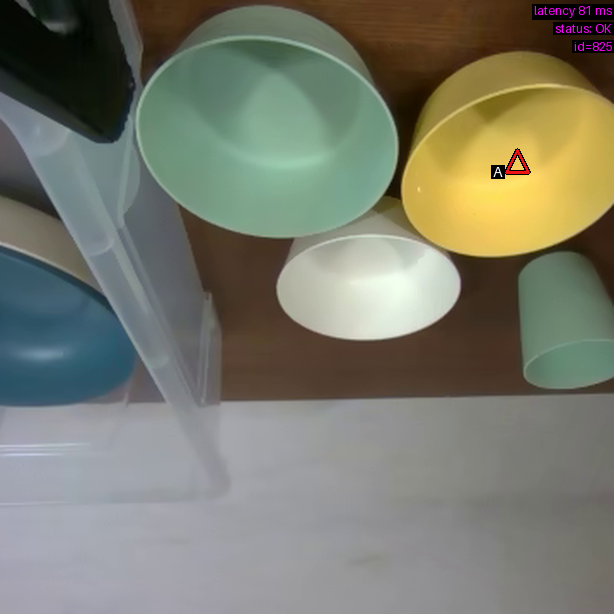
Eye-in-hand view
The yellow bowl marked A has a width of 11 cm.
